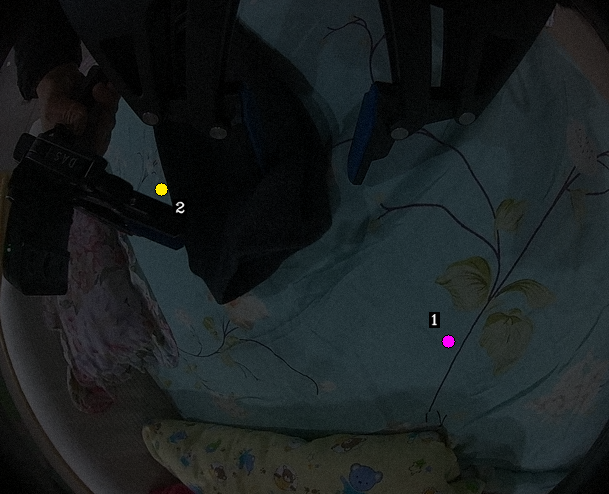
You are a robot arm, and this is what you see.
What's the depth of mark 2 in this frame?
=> 244 millimeters
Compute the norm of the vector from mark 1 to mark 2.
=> 320 millimeters
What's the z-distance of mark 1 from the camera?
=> 112 millimeters
